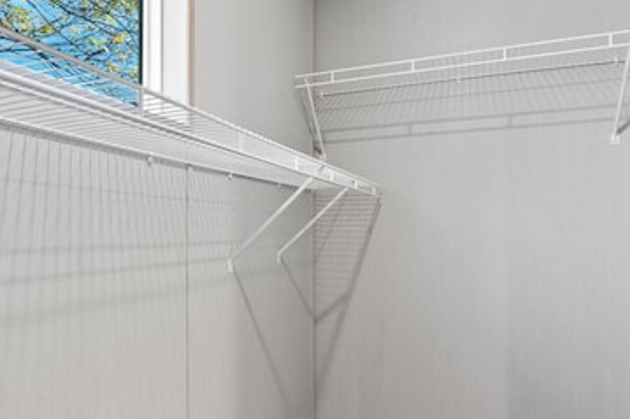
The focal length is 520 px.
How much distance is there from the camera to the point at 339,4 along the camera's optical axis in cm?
250

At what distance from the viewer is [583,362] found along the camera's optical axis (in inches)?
85.0

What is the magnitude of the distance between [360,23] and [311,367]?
5.25 feet

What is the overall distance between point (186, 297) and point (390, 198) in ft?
4.09

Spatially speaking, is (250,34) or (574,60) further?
(574,60)

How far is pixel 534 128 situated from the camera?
2237 mm

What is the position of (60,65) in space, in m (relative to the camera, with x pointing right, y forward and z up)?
(-0.57, 1.11, 0.32)

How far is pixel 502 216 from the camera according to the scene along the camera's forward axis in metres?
2.26

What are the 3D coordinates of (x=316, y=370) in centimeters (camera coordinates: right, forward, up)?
(0, 244, -77)

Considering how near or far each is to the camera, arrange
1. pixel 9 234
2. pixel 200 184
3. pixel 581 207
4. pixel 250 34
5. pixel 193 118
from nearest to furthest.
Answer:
pixel 9 234, pixel 193 118, pixel 200 184, pixel 250 34, pixel 581 207

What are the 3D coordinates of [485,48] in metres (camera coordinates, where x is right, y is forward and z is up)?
(0.69, 2.31, 0.67)

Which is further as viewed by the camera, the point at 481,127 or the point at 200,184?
the point at 481,127

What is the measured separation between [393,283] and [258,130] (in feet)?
3.13

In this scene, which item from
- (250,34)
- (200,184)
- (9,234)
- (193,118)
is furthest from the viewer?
(250,34)

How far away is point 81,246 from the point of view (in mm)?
1002

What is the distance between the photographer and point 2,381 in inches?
32.0

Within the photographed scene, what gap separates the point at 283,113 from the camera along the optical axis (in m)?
2.14

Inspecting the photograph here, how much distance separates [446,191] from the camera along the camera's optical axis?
2.32m

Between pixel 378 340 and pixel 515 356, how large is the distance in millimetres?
554

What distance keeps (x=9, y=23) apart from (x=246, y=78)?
88cm

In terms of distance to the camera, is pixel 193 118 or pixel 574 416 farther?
pixel 574 416

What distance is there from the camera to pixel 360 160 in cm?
244

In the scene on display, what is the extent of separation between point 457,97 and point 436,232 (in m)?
0.58
